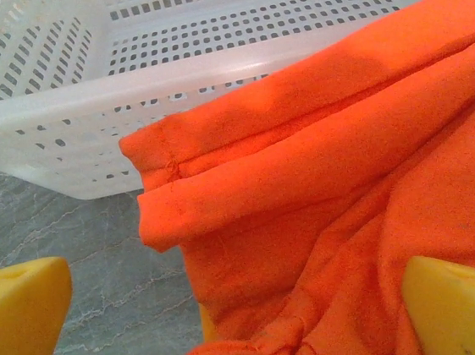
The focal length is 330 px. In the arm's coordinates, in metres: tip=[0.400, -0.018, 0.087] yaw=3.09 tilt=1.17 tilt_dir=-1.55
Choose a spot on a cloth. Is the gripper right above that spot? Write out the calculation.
Cloth: at (298, 236)
Where the gripper would land: (255, 312)
Error right in the picture ~ 0.019 m
Error up in the picture ~ 0.020 m
Picture right, in the arm's axes = (cos(yaw), sin(yaw)) = (cos(3.09), sin(3.09)) = (-0.999, 0.052)
Picture up, in the arm's axes = (-sin(yaw), cos(yaw)) = (-0.052, -0.999)
Move = error right * picture right + error up * picture up = 0.019 * (-0.999, 0.052) + 0.020 * (-0.052, -0.999) = (-0.020, -0.019) m
Target = tip + move = (0.400, -0.018) + (-0.020, -0.019) = (0.380, -0.037) m
Length of the move = sqrt((-0.020)**2 + (-0.019)**2) = 0.028 m
Lined up (within 0.02 m)? 0.028 >= 0.02, so no
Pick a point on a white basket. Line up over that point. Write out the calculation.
White basket: at (56, 19)
Where the gripper would land: (255, 312)
Error right in the picture ~ -0.143 m
Error up in the picture ~ 0.210 m
Picture right, in the arm's axes = (cos(yaw), sin(yaw)) = (cos(3.09), sin(3.09)) = (-0.999, 0.052)
Picture up, in the arm's axes = (-sin(yaw), cos(yaw)) = (-0.052, -0.999)
Move = error right * picture right + error up * picture up = -0.143 * (-0.999, 0.052) + 0.210 * (-0.052, -0.999) = (0.132, -0.217) m
Target = tip + move = (0.400, -0.018) + (0.132, -0.217) = (0.532, -0.235) m
Length of the move = sqrt(0.132**2 + (-0.217)**2) = 0.254 m
Lined up already (within 0.02 m)? 0.254 >= 0.02, so no
